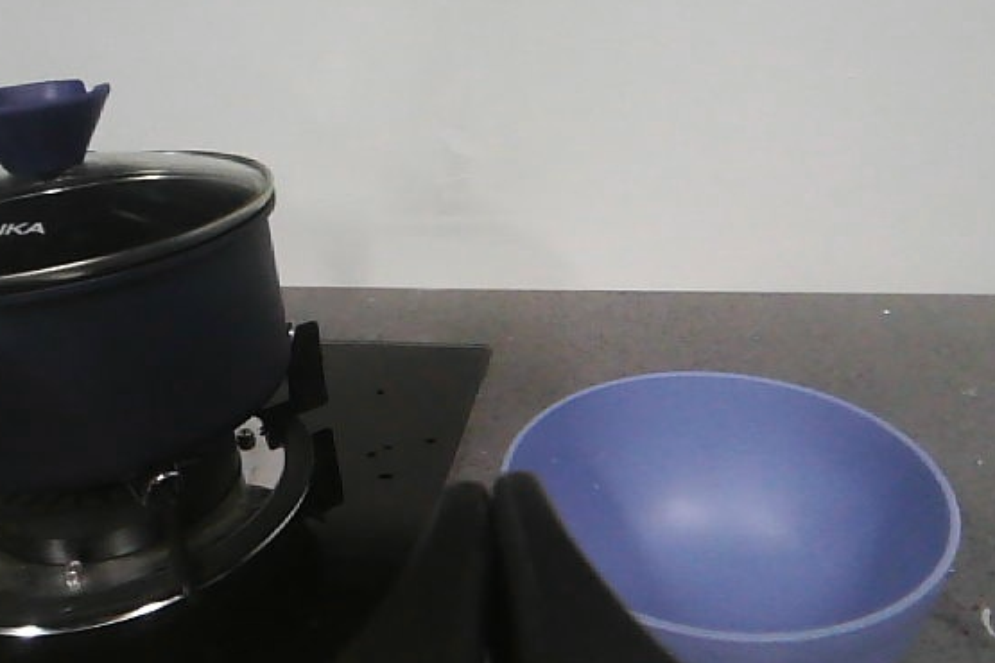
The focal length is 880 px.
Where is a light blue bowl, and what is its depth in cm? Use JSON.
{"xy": [739, 527], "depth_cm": 36.4}
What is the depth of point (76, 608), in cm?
35.2
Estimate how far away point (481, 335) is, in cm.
57.8
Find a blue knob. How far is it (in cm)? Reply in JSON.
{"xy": [29, 124], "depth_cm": 34.0}
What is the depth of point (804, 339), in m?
0.546
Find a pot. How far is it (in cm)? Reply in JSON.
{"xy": [86, 350], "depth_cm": 31.0}
